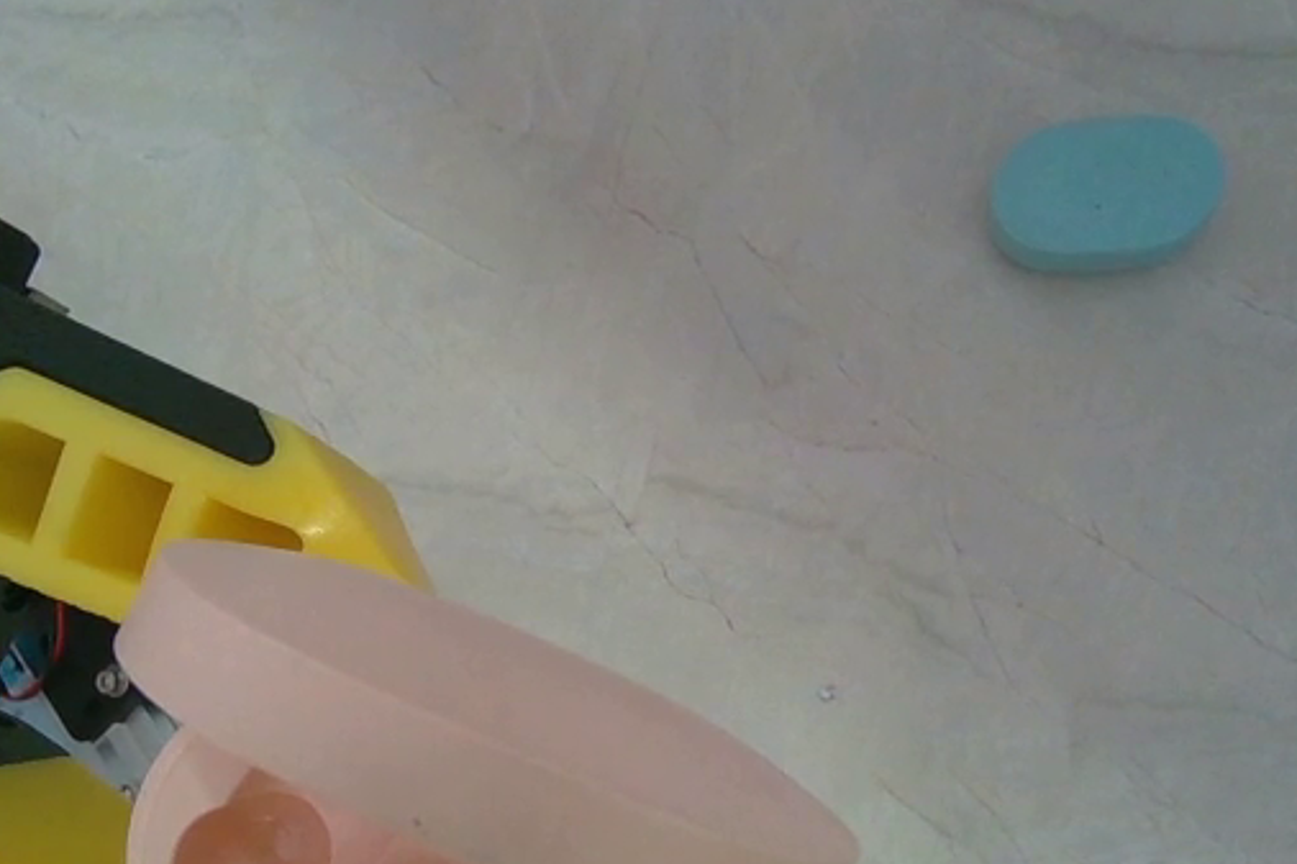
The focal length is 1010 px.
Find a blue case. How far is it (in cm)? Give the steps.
Location: (1108, 193)
Endpoints: (1107, 119), (1107, 273)
Size in pixels = 273 - 119 = 154 px
Actual size: about 4.4 cm
Distance = focal length * actual size / size in pixels = 1010 * 4.4 / 154 = 28.9 cm
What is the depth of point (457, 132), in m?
0.395
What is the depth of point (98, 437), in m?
0.095
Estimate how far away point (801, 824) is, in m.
0.079
